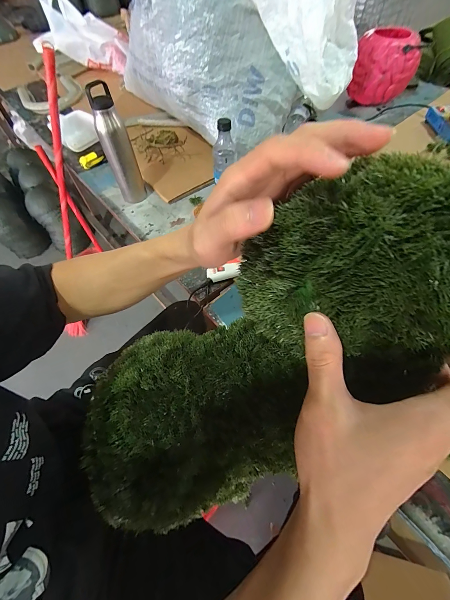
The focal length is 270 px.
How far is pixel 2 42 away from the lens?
5.109 feet

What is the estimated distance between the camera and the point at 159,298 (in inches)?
52.71

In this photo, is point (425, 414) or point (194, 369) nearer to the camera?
point (425, 414)

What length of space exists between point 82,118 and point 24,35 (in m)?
1.422

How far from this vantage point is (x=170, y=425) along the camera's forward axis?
0.955ft

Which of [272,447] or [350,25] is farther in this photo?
[350,25]

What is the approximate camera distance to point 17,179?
1646mm

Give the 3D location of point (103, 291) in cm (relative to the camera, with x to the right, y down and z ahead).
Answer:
(-14.2, -0.9, 31.7)

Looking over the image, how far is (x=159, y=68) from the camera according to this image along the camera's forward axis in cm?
68.6

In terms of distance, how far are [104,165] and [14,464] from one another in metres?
0.801

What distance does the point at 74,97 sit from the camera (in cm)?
103.2

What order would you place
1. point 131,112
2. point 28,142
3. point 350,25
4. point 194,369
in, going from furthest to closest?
point 28,142
point 131,112
point 350,25
point 194,369

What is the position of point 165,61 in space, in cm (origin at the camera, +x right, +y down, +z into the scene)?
(-14.5, -58.3, 66.1)

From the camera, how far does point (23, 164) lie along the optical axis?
165.5cm

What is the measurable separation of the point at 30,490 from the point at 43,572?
7.6 cm

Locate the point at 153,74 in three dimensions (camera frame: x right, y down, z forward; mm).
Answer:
(-189, -598, 718)

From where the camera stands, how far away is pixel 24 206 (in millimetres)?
1499

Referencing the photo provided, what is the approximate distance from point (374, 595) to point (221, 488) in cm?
88.7

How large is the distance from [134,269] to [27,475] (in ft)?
0.840

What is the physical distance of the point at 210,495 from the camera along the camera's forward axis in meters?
0.294

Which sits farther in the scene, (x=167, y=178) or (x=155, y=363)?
(x=167, y=178)

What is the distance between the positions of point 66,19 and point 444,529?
176.7cm

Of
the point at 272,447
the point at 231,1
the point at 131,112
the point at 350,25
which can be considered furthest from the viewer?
the point at 131,112
